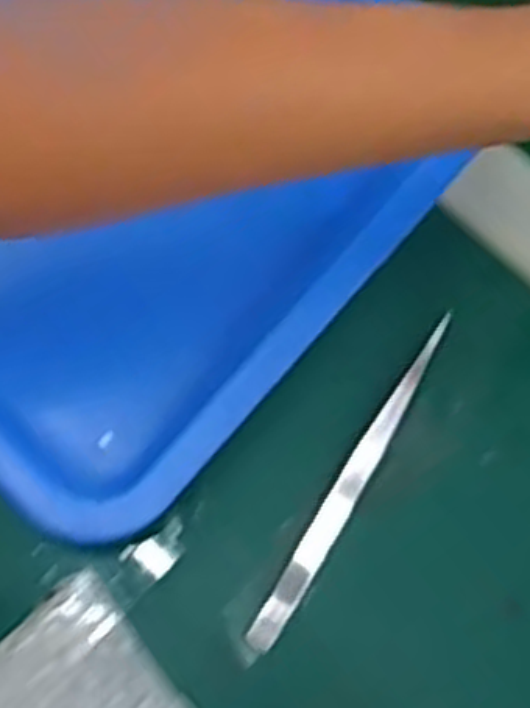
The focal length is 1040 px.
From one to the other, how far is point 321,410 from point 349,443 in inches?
0.64

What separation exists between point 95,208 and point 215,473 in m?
0.137

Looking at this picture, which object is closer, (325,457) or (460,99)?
(460,99)

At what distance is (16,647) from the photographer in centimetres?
40.2

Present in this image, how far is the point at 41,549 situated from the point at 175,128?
0.187 metres

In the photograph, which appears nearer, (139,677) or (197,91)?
(197,91)

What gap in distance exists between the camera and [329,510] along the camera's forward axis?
417mm

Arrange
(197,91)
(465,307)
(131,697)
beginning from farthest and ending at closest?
1. (465,307)
2. (131,697)
3. (197,91)

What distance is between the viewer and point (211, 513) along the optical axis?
413 millimetres

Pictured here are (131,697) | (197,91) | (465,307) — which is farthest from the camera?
(465,307)

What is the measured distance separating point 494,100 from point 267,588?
0.203 metres

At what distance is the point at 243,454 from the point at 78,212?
0.139 meters

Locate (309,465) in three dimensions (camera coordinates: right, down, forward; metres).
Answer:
(0.016, 0.042, 0.420)

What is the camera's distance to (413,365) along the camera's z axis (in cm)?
42.6

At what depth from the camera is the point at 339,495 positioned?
0.418 metres

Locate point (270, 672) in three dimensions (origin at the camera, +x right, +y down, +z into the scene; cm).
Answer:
(0.0, 11.5, 40.9)

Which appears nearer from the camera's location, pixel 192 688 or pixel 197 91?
pixel 197 91

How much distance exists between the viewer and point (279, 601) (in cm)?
40.8

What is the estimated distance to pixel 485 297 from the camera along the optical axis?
437mm

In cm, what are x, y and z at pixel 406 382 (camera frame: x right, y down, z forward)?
(5.4, 1.0, 42.5)

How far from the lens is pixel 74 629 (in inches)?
15.92

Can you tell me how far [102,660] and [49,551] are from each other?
44 millimetres

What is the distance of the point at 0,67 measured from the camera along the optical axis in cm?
27.7
